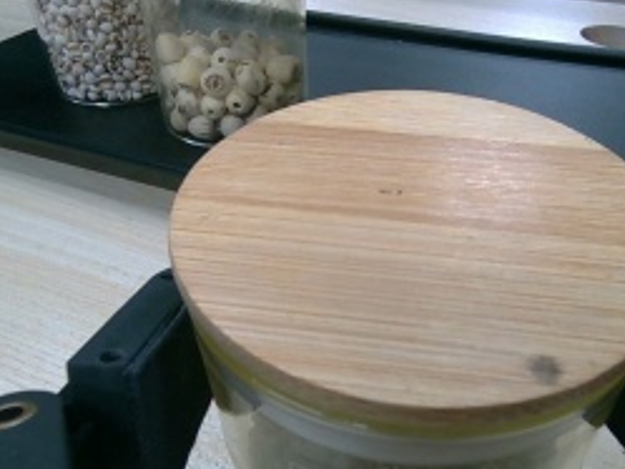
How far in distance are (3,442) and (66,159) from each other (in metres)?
0.26

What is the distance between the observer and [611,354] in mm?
62

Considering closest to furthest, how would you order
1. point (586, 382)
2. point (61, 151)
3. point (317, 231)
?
1. point (586, 382)
2. point (317, 231)
3. point (61, 151)

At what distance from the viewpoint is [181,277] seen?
75mm

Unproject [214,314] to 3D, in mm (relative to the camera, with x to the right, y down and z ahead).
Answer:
(-12, 10, 70)

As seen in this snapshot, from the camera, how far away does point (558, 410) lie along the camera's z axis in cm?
6.2

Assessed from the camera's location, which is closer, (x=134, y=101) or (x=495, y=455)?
(x=495, y=455)

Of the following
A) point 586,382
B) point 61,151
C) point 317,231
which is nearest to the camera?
point 586,382

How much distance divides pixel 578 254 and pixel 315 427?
4.4 centimetres

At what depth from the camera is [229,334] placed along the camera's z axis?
68 mm

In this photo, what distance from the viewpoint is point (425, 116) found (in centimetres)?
11.5

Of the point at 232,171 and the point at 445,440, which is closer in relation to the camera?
the point at 445,440

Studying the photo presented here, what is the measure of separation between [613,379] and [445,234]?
1.17 inches

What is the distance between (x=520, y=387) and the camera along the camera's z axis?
0.195 ft

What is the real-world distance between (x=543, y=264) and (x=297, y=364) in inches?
1.46

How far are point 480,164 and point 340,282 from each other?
0.04 metres

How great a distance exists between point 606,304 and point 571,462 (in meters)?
0.02

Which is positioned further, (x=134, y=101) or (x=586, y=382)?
(x=134, y=101)

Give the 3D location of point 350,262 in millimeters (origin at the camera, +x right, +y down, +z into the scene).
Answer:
(5, 4, 77)

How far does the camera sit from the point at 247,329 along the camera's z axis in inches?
2.69

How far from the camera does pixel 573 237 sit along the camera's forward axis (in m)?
0.08

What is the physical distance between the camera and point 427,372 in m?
0.06

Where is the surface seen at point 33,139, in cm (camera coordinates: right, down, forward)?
(-14.5, -5.0, 29.9)
